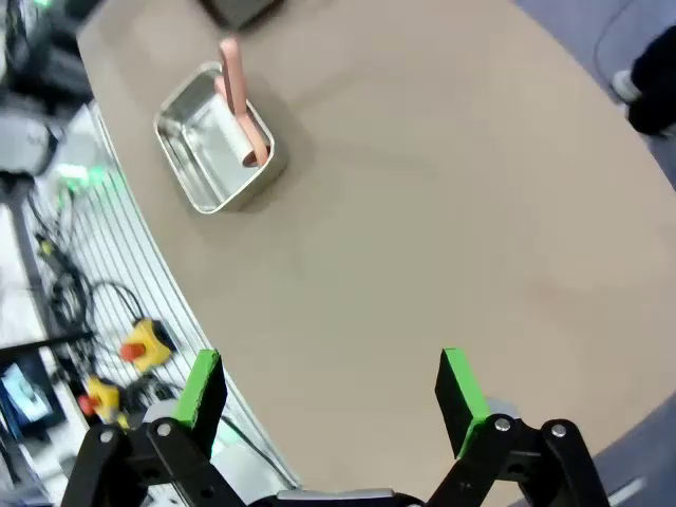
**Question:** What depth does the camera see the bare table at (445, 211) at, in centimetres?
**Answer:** 40.6 cm.

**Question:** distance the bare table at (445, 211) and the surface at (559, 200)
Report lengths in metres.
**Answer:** 0.131 m.

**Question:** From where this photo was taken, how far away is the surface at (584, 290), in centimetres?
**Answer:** 36.1 cm.

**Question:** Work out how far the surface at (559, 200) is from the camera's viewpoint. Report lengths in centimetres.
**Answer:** 36.9 cm.

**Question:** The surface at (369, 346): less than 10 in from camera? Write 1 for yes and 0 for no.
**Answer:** 0

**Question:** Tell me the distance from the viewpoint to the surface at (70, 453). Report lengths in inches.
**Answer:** 29.9 in.

